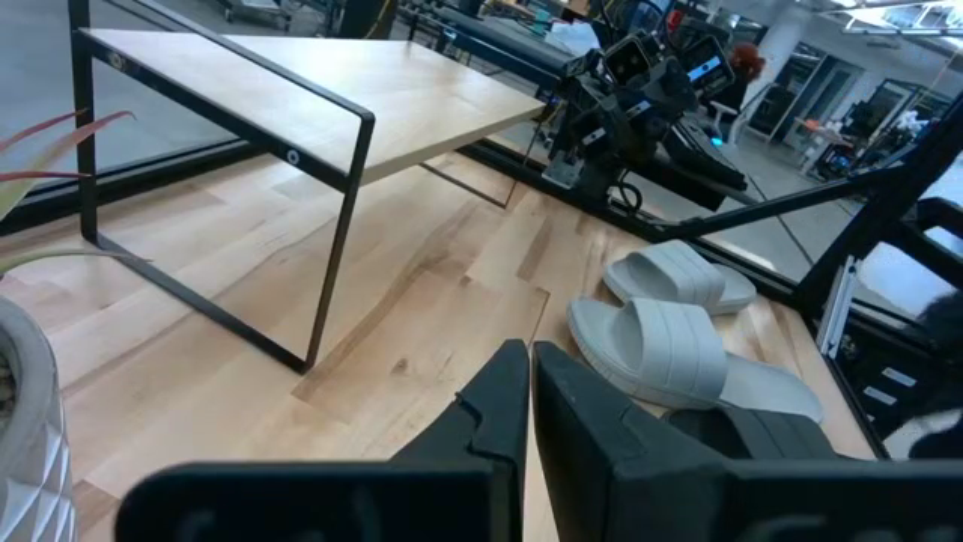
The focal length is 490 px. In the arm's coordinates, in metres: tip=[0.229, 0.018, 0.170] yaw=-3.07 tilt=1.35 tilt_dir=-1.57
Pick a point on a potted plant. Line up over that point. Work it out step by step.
Potted plant: pixel (38, 517)
Going straight down, the gripper lands: below the picture
Gap right in the picture ≈ -0.115 m
Gap up in the picture ≈ -0.001 m
Picture right, in the arm's axes = (cos(yaw), sin(yaw)) = (cos(-3.07), sin(-3.07)) = (-0.997, -0.072)
Picture up, in the arm's axes = (-sin(yaw), cos(yaw)) = (0.072, -0.997)
Move = gap right * picture right + gap up * picture up = -0.115 * (-0.997, -0.072) + (-0.001) * (0.072, -0.997) = (0.115, 0.009) m
New position = tip + move = (0.229, 0.018) + (0.115, 0.009) = (0.344, 0.027) m
Distance to move = sqrt(0.115^2 + 0.009^2) = 0.115 m
Lined up before the move (within 0.02 m)? 0.115 >= 0.02, so no
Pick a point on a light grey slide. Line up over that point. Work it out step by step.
Light grey slide: pixel (650, 344)
Going straight down, the gripper lands: below the picture
Gap right in the picture ≈ 0.194 m
Gap up in the picture ≈ 0.246 m
Picture right, in the arm's axes = (cos(yaw), sin(yaw)) = (cos(-3.07), sin(-3.07)) = (-0.997, -0.072)
Picture up, in the arm's axes = (-sin(yaw), cos(yaw)) = (0.072, -0.997)
Move = gap right * picture right + gap up * picture up = 0.194 * (-0.997, -0.072) + 0.246 * (0.072, -0.997) = (-0.176, -0.259) m
New position = tip + move = (0.229, 0.018) + (-0.176, -0.259) = (0.053, -0.241) m
Distance to move = sqrt((-0.176)^2 + (-0.259)^2) = 0.313 m
Lined up before the move (within 0.02 m)? 0.313 >= 0.02, so no
